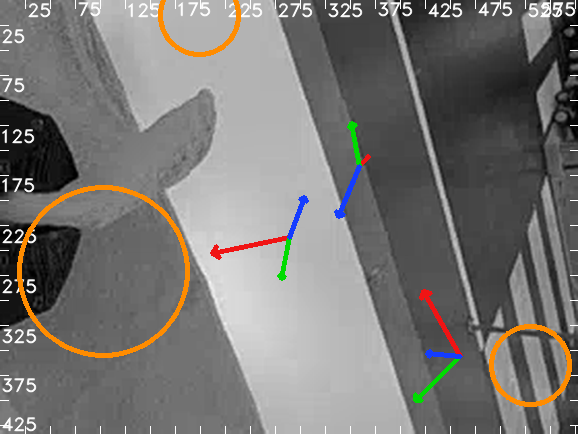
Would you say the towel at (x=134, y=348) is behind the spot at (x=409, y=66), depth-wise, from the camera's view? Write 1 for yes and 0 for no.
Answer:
0
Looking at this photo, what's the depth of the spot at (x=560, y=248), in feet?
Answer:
20.1
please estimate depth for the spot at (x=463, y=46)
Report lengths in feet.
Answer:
12.8
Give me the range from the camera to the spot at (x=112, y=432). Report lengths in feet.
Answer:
1.0
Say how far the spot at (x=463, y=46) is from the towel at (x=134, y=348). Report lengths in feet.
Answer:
13.7
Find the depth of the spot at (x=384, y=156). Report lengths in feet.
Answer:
9.1
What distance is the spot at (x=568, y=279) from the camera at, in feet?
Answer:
20.7
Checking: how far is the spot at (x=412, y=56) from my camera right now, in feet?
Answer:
10.0
